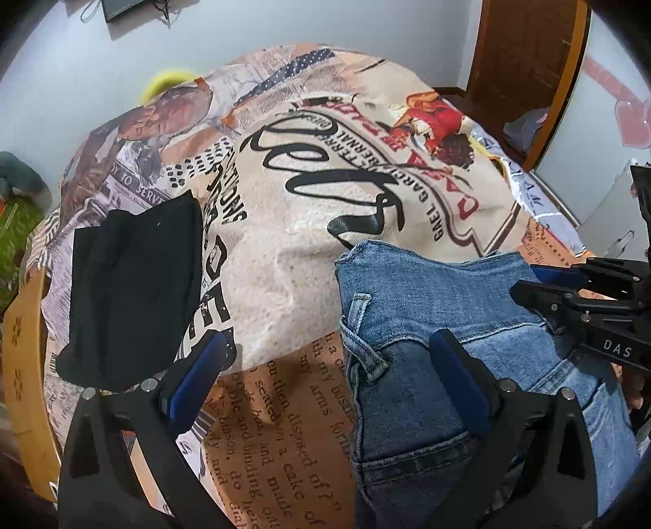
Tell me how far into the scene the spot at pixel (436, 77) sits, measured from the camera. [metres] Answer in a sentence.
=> The camera is 1.45 meters from the spot at pixel (436, 77).
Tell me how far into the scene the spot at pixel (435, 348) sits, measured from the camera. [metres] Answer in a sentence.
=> The camera is 0.10 meters from the spot at pixel (435, 348).
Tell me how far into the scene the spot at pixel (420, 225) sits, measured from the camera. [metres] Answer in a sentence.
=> The camera is 0.19 meters from the spot at pixel (420, 225).
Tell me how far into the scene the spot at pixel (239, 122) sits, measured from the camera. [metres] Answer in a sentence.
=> The camera is 0.35 meters from the spot at pixel (239, 122).
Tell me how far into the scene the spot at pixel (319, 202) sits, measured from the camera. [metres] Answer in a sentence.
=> The camera is 0.18 meters from the spot at pixel (319, 202).
